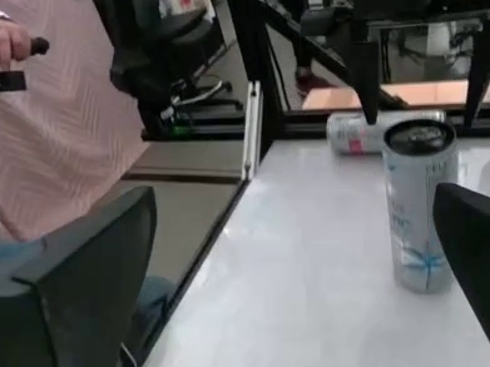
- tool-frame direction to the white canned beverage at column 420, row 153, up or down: Down.
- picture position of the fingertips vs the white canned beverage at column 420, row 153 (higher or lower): Lower.
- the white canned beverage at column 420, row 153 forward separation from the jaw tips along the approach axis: 0.187 metres.
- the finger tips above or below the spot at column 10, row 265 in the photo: Above.
